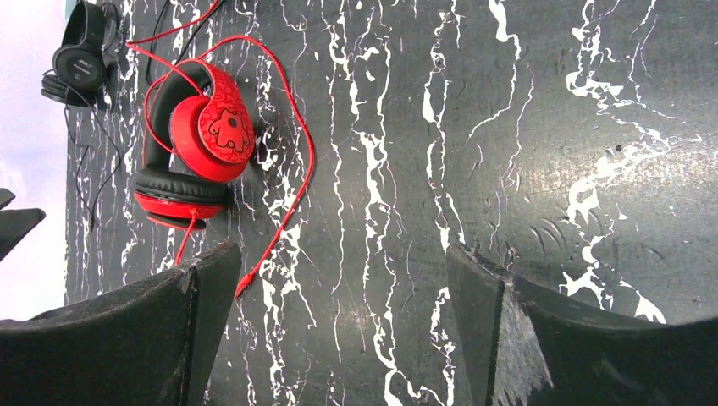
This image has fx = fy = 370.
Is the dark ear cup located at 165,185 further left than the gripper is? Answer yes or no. Yes
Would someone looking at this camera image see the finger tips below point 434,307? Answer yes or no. No
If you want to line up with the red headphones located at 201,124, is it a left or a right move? left
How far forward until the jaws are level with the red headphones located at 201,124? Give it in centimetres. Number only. 19.1
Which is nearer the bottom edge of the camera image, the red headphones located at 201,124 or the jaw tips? The jaw tips
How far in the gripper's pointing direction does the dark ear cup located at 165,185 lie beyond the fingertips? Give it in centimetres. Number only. 16.0
